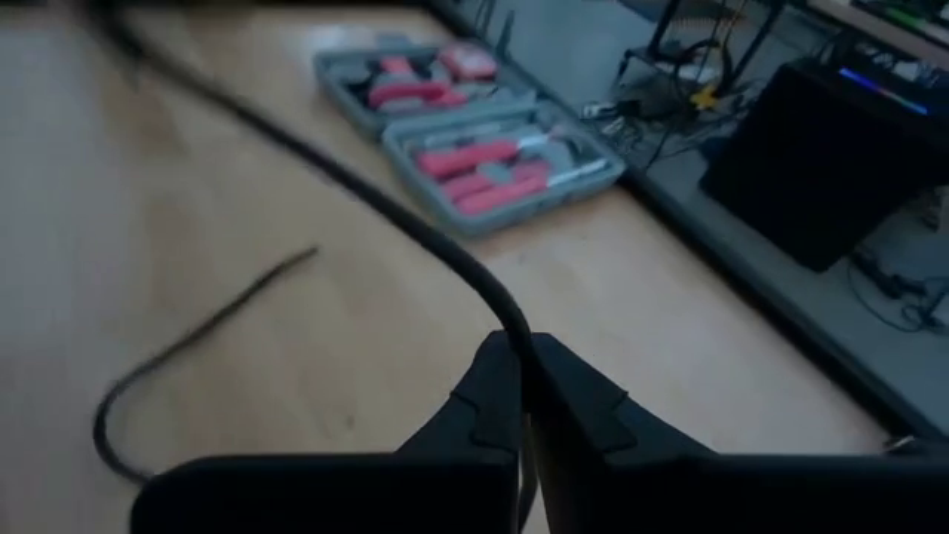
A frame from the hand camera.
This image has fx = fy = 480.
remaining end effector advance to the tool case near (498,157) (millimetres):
339
